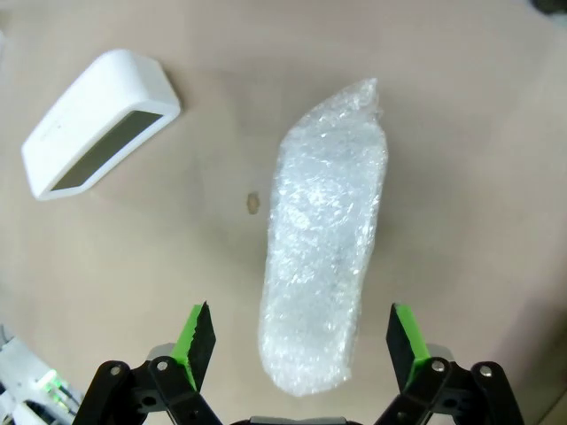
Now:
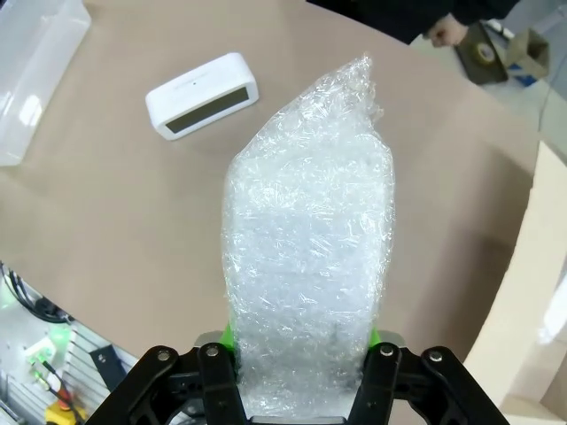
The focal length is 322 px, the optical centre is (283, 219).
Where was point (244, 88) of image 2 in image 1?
[136, 112]
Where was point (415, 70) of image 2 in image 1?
[479, 15]
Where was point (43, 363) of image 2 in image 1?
[60, 388]
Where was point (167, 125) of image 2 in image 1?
[55, 188]
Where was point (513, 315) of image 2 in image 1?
out of view
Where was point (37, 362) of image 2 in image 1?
[54, 388]
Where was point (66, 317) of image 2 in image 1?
hidden
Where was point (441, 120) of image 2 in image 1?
[530, 115]
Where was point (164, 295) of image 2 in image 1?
hidden
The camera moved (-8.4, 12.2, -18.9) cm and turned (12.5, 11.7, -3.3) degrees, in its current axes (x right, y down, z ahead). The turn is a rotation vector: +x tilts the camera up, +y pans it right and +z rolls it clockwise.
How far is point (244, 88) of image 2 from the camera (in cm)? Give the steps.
In image 1: (136, 112)
Lens distortion: too large to triangulate
Depth ≈ 36.4 cm
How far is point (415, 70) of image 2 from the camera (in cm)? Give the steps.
In image 1: (479, 15)
Lens distortion: too large to triangulate
Depth ≈ 42.0 cm
